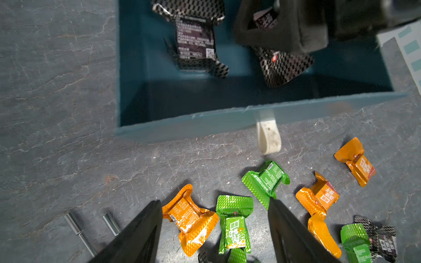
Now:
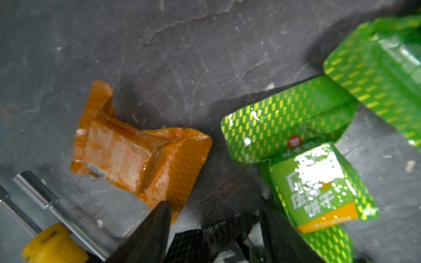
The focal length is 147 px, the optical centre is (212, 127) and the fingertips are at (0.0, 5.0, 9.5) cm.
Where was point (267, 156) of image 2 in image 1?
[226, 214]
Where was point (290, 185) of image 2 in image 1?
[230, 227]
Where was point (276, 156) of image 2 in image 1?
[229, 215]
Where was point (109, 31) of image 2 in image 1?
[177, 156]
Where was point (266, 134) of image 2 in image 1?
[228, 207]
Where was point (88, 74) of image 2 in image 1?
[163, 168]
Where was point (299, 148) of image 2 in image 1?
[236, 216]
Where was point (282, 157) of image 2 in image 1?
[230, 216]
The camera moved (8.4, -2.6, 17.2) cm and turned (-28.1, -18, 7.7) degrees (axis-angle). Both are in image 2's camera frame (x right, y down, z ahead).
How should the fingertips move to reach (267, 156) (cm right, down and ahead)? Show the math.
Match in image 1: (226, 214)
Lens distortion: small, but non-square pixels can throw off triangulation
Depth ≈ 8.1 cm
Right of the camera = (x − centre x) × depth / focal length = (267 − 212) × 8.1 / 147 = 3.0 cm
Down from the camera = (y − centre y) × depth / focal length = (156 − 127) × 8.1 / 147 = 1.6 cm
From the fingertips = (right, down, depth) − fingertips = (3.0, 1.6, 8.1) − (0.0, 5.0, 9.5) = (3.0, -3.4, -1.4) cm
If I closed now, would that point be between the fingertips? no
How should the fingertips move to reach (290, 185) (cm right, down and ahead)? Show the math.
Match in image 1: (230, 227)
Lens distortion: small, but non-square pixels can throw off triangulation
Depth ≈ 7.7 cm
Right of the camera = (x − centre x) × depth / focal length = (290 − 212) × 7.7 / 147 = 4.1 cm
Down from the camera = (y − centre y) × depth / focal length = (185 − 127) × 7.7 / 147 = 3.0 cm
From the fingertips = (right, down, depth) − fingertips = (4.1, 3.0, 7.7) − (0.0, 5.0, 9.5) = (4.1, -2.0, -1.8) cm
If I closed now, would that point be between the fingertips? no
